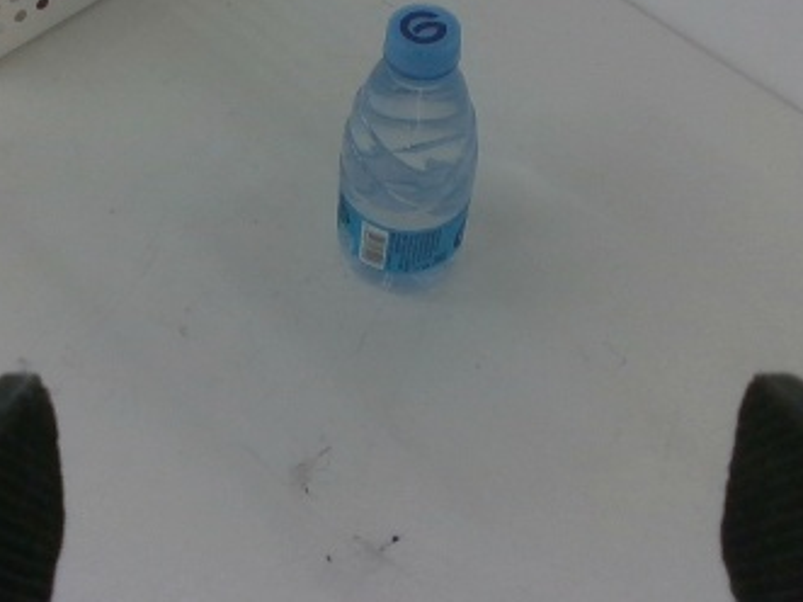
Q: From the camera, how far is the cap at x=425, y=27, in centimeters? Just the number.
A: 45.2
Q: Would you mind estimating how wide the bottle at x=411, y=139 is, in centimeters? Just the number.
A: 6.1
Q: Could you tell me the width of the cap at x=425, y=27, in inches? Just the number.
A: 1.2
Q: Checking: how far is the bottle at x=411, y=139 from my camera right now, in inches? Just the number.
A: 18.8
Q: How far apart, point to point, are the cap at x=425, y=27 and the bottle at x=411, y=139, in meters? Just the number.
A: 0.053
